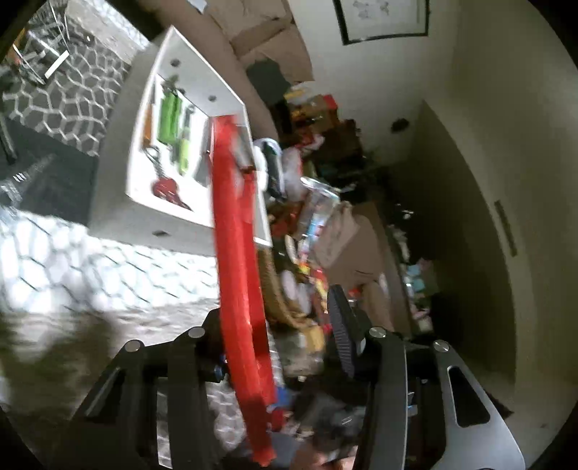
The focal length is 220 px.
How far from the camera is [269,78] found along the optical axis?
4.345 ft

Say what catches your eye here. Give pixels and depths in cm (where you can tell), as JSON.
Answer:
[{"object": "white container", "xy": [173, 119], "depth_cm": 34.5}, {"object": "long red plastic strip", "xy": [238, 260]}]

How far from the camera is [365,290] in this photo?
5.581 ft

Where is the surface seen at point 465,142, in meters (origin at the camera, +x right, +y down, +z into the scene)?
(2.294, -1.160, 2.014)

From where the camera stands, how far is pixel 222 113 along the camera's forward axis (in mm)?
523

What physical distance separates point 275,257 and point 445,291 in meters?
3.96

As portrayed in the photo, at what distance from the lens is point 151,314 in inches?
9.13

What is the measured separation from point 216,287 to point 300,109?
2075mm

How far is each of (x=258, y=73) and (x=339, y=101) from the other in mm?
1231

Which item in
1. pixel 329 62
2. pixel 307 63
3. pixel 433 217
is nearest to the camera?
pixel 307 63

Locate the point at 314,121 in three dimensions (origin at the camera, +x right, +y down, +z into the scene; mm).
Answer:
(252, -1025, 1865)

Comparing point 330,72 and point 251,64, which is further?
point 330,72

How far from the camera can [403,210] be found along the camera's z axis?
207.3cm

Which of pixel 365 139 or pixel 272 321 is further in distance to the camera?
pixel 365 139

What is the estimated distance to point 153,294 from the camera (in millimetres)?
249

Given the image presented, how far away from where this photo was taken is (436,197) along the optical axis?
2958mm

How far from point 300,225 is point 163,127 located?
424 millimetres

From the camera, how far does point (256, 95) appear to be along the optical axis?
131.1 centimetres
